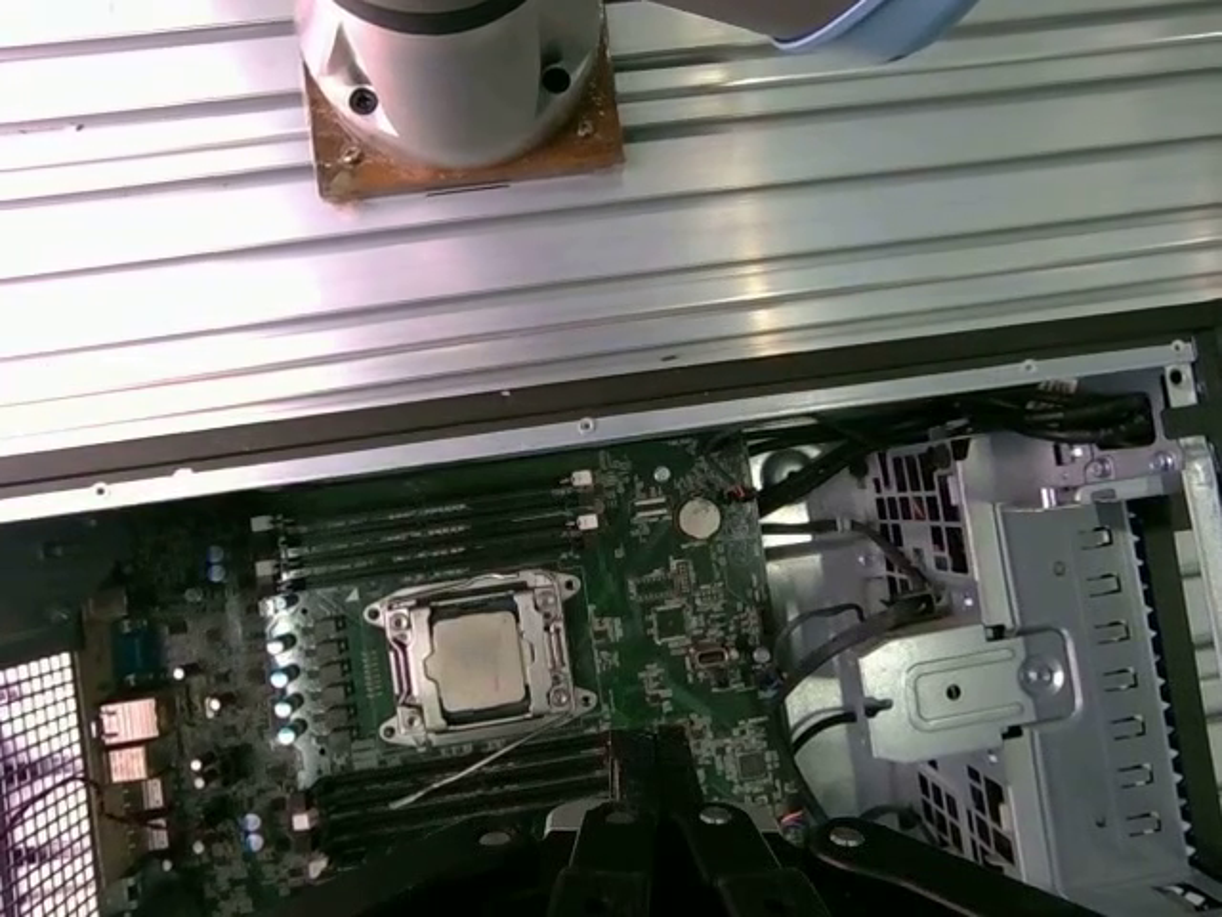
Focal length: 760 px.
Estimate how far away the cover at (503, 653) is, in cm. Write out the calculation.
Real span ≈ 8.3 cm
Edges: (392, 670), (568, 644)
Apparent span = sqrt((568 - 392)^2 + (670 - 644)^2) = 178 px
Depth = focal length * real span / apparent span = 760 * 8.3 / 178 = 35.4 cm
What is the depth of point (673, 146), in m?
0.41
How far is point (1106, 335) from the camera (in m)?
0.23
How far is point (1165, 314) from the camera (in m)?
0.24
